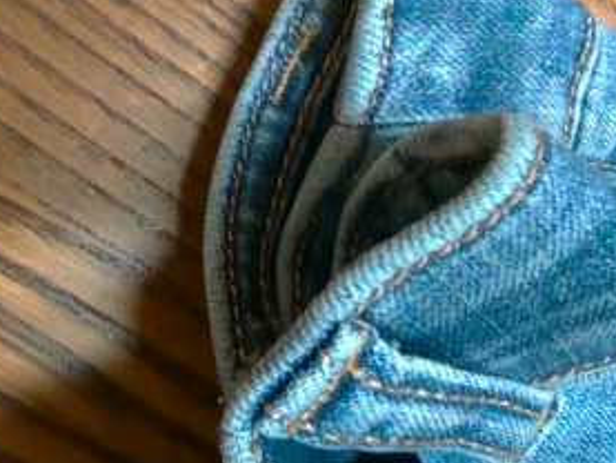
[INFO] est. distance the surface at (x=87, y=79) to the surface at (x=430, y=168): 45 mm
[INFO] the surface at (x=301, y=123) / the surface at (x=308, y=188) distance: 9 mm
[INFO] the surface at (x=87, y=79) distance from viewpoint: 92 mm
